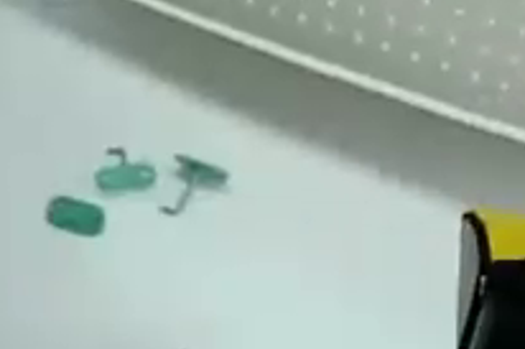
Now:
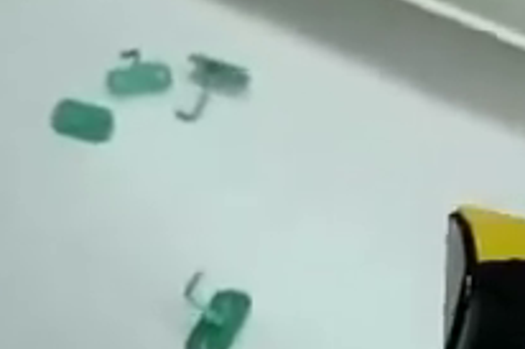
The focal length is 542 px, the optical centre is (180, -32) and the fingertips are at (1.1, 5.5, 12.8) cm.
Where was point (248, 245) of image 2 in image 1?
[231, 327]
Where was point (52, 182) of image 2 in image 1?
[47, 272]
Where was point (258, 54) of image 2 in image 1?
[237, 152]
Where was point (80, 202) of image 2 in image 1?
[73, 292]
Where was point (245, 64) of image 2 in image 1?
[224, 163]
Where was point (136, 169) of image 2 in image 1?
[125, 262]
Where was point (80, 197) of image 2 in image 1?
[73, 287]
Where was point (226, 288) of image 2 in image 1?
out of view
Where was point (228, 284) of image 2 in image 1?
out of view
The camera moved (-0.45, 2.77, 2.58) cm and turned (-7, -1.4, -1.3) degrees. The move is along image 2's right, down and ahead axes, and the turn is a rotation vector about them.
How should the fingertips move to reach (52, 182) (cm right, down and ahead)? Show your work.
In image 1: (47, 272)
Lens distortion: too large to triangulate
Estimated depth ≈ 30.5 cm
Right of the camera ≈ -7.8 cm
Down from the camera ≈ 13.0 cm
Offset = (right, down, depth) − fingertips = (-7.8, 13.0, 30.5) − (1.1, 5.5, 12.8) = (-8.9, 7.5, 17.7) cm
Between the fingers? no
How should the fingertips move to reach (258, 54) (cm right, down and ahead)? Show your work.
In image 1: (237, 152)
Lens distortion: too large to triangulate
Estimated depth ≈ 37.3 cm
Right of the camera ≈ 5.5 cm
Down from the camera ≈ 6.1 cm
Offset = (right, down, depth) − fingertips = (5.5, 6.1, 37.3) − (1.1, 5.5, 12.8) = (4.4, 0.6, 24.5) cm
Between the fingers? no
